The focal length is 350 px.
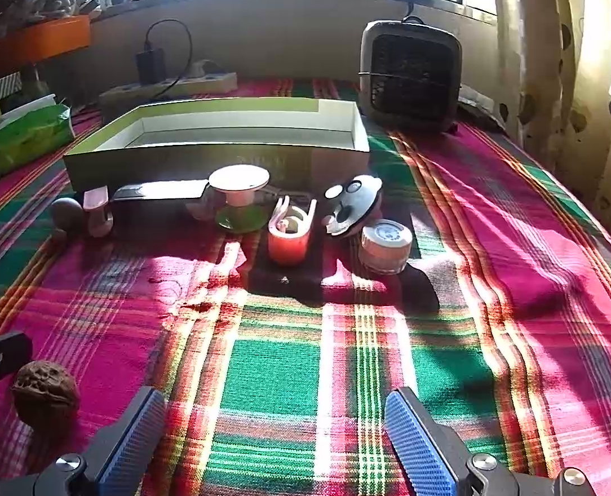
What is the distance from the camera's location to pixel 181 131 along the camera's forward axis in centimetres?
36.1

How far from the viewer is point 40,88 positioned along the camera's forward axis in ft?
1.572

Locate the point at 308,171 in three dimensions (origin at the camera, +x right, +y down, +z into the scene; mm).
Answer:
(3, -52, 232)

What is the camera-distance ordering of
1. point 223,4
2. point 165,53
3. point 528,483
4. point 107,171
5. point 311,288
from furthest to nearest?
1. point 165,53
2. point 223,4
3. point 107,171
4. point 311,288
5. point 528,483

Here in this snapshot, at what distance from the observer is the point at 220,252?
190 millimetres

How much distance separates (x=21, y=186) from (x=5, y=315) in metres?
0.225

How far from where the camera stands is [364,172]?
0.757ft

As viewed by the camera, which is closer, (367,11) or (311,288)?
(311,288)

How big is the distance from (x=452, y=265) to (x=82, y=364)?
19.8cm

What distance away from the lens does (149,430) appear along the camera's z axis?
0.088 meters

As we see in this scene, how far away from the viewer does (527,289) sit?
6.83 inches

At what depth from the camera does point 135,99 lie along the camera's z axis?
50.6 cm

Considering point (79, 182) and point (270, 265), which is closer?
point (270, 265)

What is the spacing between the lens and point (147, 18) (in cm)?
57.0

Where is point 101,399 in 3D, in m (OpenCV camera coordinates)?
(-0.082, 0.059, 0.112)

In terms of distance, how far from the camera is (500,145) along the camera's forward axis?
1.357ft

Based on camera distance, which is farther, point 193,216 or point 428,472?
point 193,216

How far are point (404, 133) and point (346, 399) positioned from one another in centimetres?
33.5

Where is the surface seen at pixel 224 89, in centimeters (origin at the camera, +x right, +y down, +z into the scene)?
(-12.8, -27.0, 53.1)

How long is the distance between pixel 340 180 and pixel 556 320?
0.163 metres

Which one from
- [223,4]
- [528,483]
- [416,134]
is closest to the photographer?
[528,483]

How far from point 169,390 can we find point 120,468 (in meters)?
0.055

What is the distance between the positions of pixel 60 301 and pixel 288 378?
13.2cm
